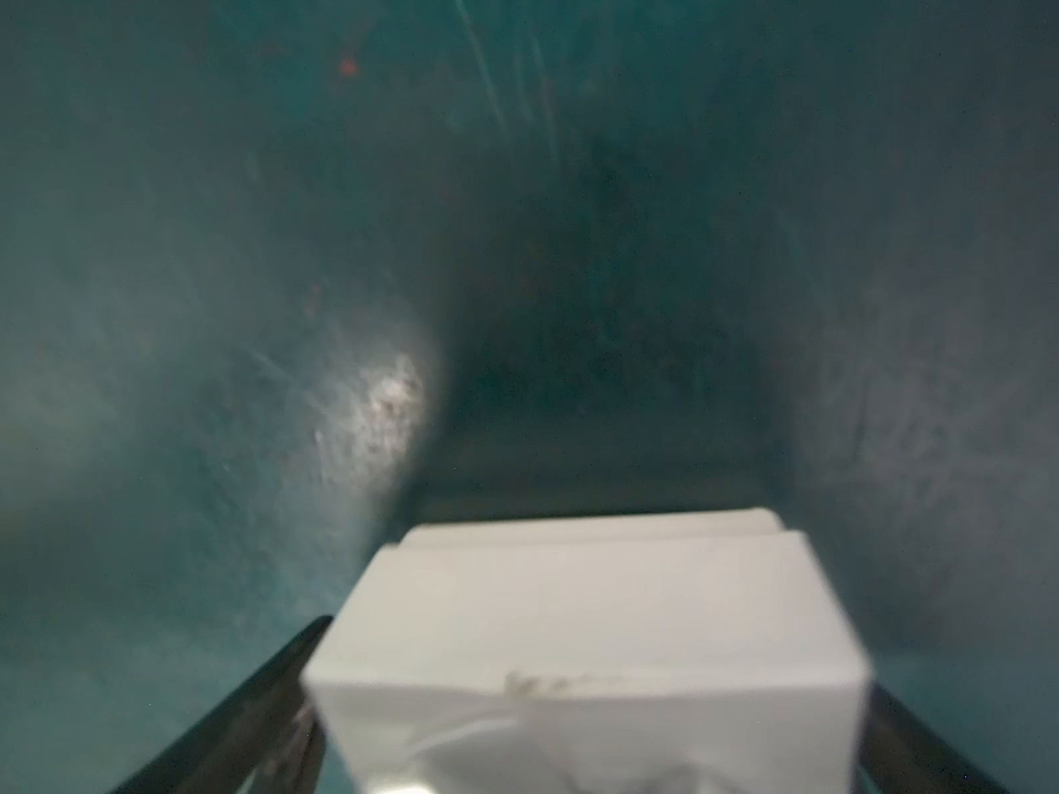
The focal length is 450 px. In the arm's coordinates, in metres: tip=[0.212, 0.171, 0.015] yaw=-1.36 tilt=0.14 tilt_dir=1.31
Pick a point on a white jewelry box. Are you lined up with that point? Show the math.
White jewelry box: pixel (589, 621)
Spot straight below the gripper: (556, 618)
Gap right in the image ≈ 0.008 m
Gap up in the image ≈ 0.027 m
Image right, in the arm's axes = (cos(yaw), sin(yaw)) = (cos(-1.36), sin(-1.36)) = (0.209, -0.978)
Image up, in the arm's axes = (-sin(yaw), cos(yaw)) = (0.978, 0.209)
Move = gap right * image right + gap up * image up = 0.008 * (0.209, -0.978) + 0.027 * (0.978, 0.209) = (0.028, -0.002) m
Goal = tip + move = (0.212, 0.171) + (0.028, -0.002) = (0.240, 0.169) m
Length of the move = sqrt(0.028^2 + (-0.002)^2) = 0.028 m
Lined up (within 0.02 m)? 0.028 >= 0.02, so no
